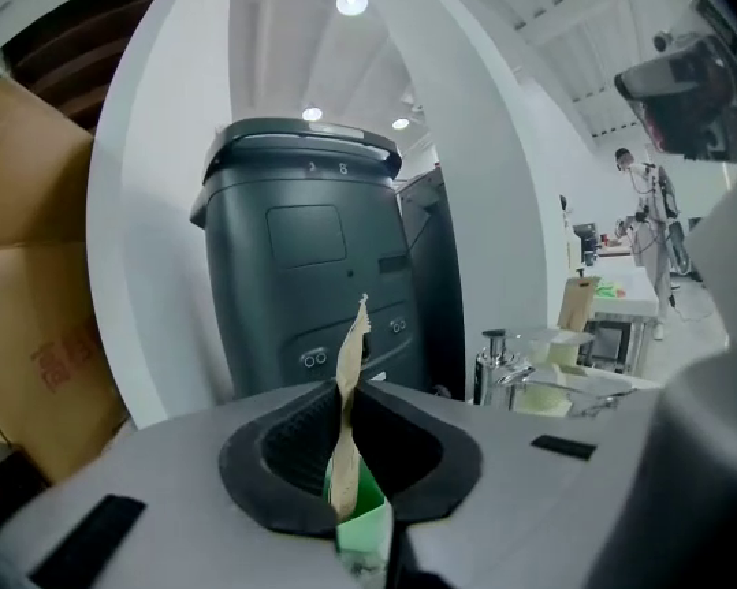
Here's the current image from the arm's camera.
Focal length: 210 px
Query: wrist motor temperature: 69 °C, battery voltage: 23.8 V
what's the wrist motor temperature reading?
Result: 69 °C
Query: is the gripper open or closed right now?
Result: it looks closed on a thin, beige strip-like item.
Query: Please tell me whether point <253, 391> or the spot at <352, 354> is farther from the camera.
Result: point <253, 391>
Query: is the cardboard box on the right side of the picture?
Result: no, it's on the left side.
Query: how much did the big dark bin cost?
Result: can't tell from a photo
